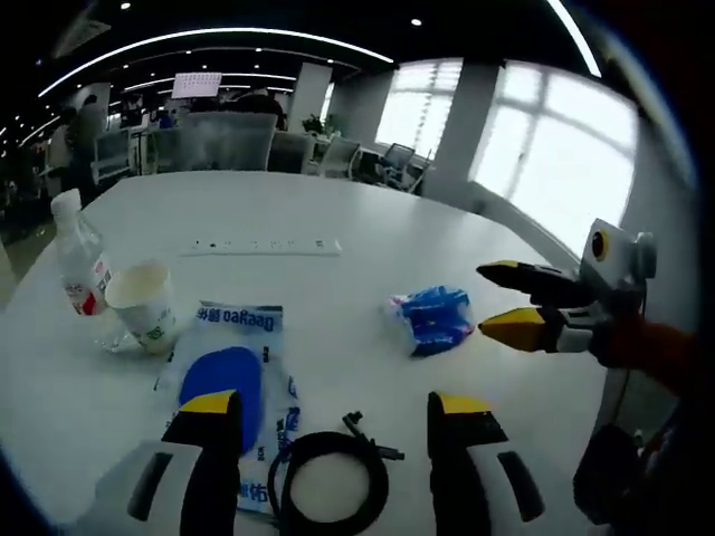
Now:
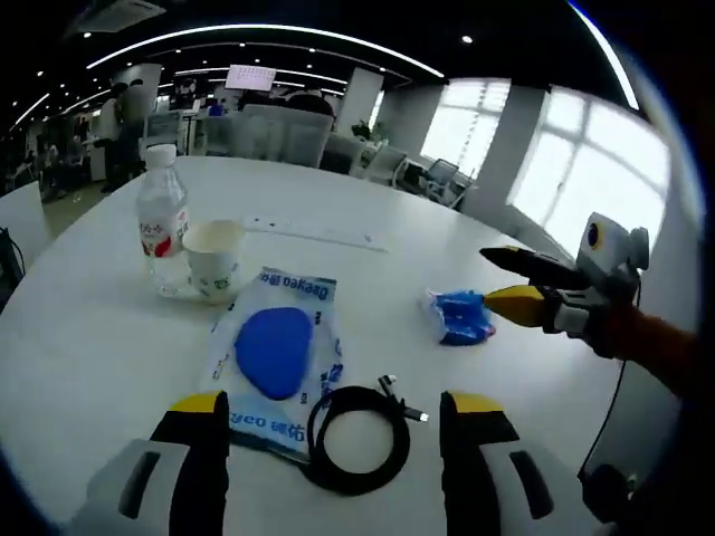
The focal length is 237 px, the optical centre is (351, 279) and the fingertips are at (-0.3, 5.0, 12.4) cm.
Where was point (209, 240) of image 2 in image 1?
[132, 289]
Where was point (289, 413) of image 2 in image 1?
[247, 473]
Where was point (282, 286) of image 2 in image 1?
[222, 322]
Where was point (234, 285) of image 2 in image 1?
[169, 331]
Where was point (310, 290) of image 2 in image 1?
[253, 323]
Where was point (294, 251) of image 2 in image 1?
[236, 275]
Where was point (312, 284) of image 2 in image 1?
[254, 314]
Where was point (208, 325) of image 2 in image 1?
[150, 381]
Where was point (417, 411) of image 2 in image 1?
[391, 449]
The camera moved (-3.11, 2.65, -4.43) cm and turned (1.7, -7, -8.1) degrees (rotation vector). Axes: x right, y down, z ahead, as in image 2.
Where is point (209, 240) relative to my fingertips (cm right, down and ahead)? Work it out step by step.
Same point in image 1: (132, 289)
Lens distortion: too large to triangulate
Depth ≈ 22.0 cm
Right of the camera ≈ -15.2 cm
Down from the camera ≈ -4.2 cm
Offset = (right, down, depth) - fingertips = (-15.2, -4.2, 22.0) - (-0.3, 5.0, 12.4) = (-14.9, -9.2, 9.6) cm
If I closed now, would that point be between the fingertips? no
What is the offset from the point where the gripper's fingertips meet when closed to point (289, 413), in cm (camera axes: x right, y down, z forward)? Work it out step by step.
Same point in image 1: (247, 473)
Lens distortion: too large to triangulate
Depth ≈ 18.1 cm
Right of the camera ≈ -5.5 cm
Down from the camera ≈ 11.9 cm
Offset = (right, down, depth) - fingertips = (-5.5, 11.9, 18.1) - (-0.3, 5.0, 12.4) = (-5.2, 6.9, 5.7) cm
If I closed now, would that point be between the fingertips? no
